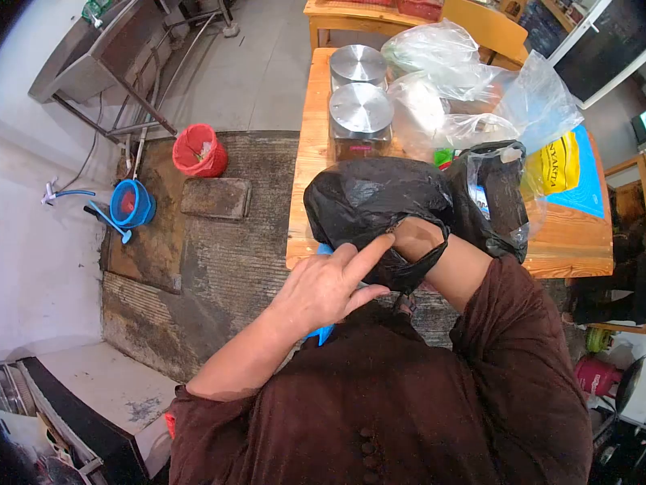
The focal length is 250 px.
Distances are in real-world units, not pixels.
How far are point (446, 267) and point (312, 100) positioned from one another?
47.7 cm

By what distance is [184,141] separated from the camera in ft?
3.409

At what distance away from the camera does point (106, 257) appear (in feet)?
3.926

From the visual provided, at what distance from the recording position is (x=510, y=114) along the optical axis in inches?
13.49

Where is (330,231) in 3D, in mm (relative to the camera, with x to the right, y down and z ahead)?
(10, -14, 341)

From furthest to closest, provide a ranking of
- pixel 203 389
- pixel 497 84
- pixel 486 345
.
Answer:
pixel 497 84 > pixel 203 389 > pixel 486 345

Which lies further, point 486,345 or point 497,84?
point 497,84

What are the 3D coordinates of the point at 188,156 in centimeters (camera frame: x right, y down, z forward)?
(-68.8, -43.5, 108.2)

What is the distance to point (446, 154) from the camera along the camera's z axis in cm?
45.2

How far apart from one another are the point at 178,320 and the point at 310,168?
3.842 feet

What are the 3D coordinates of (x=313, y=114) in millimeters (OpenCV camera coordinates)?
(-24, -292, 517)

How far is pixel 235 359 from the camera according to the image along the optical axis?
273 millimetres

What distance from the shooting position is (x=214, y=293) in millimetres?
1172

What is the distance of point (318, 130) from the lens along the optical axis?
51.6 centimetres

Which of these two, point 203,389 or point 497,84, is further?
point 497,84

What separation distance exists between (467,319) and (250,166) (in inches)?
48.68

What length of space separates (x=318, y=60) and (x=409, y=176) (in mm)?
458

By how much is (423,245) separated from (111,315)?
177.6 centimetres

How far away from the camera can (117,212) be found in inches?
41.50

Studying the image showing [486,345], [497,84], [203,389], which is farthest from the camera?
[497,84]

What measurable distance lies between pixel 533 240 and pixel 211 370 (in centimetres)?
73.4

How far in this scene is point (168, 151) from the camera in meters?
1.270

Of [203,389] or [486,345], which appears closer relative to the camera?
[486,345]
